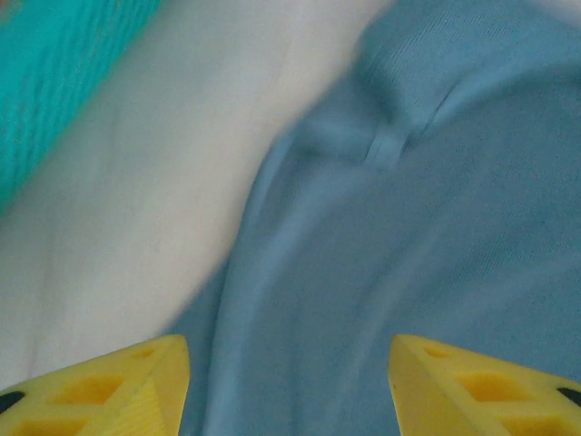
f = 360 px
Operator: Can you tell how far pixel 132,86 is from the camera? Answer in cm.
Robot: Estimated at 20 cm.
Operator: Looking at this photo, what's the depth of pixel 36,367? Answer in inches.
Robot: Somewhere near 8 in.
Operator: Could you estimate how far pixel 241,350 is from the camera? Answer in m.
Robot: Depth: 0.21 m.
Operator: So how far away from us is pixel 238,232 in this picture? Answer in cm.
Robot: It's 21 cm away.
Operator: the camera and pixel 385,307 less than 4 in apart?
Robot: No
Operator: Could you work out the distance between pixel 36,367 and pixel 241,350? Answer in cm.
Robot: The distance is about 11 cm.
